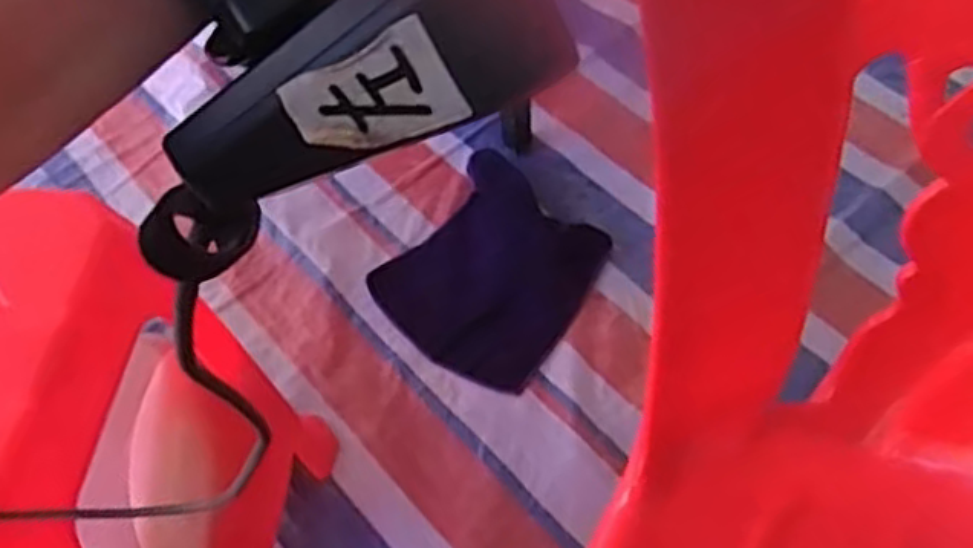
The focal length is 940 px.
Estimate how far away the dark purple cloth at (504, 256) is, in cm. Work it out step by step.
Opposite edges: (527, 178), (408, 339)
Actual size ≈ 24.7 cm
Size in pixels = √((527 − 408)² + (339 − 178)²) = 200 px
Distance = focal length × actual size ÷ size in pixels = 940 × 24.7 ÷ 200 = 116.1 cm
